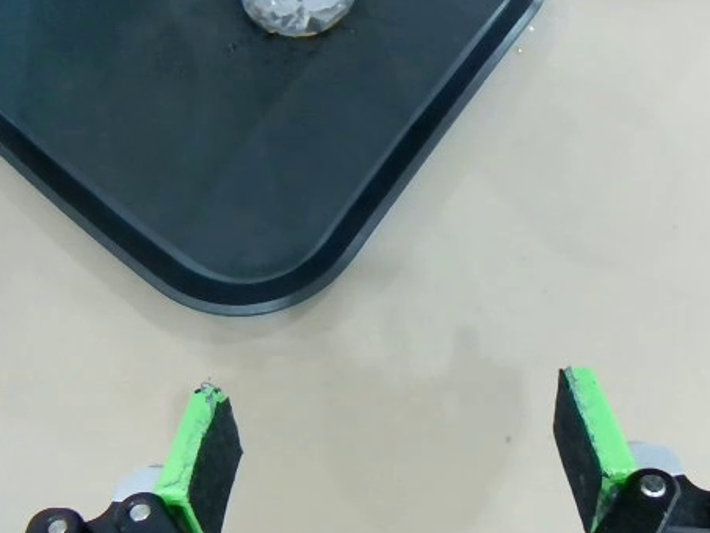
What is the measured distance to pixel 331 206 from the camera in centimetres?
25.7

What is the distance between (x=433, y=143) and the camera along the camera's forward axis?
0.845 feet

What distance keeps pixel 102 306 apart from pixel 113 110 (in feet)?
0.30

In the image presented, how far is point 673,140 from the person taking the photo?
0.904 ft

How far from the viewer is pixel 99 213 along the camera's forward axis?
0.25 meters

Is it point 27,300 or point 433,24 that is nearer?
point 27,300

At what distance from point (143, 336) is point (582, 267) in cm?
21.3

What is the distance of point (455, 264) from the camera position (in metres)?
0.26

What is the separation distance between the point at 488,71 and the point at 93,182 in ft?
0.65

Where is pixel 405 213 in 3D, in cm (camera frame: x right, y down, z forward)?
(2.3, -2.4, 26.1)

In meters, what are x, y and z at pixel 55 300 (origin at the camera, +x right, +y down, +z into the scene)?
(-0.144, 0.016, 0.247)

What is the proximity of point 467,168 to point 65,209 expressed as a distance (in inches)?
7.57

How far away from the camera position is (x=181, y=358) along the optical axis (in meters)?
0.25

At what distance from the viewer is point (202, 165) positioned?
0.25 metres

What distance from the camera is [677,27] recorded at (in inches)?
11.08

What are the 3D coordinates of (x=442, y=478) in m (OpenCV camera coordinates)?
(0.040, 0.101, 0.254)

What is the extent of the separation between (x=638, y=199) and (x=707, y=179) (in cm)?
5.3

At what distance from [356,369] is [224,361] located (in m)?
0.06

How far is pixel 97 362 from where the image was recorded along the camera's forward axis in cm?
24.6
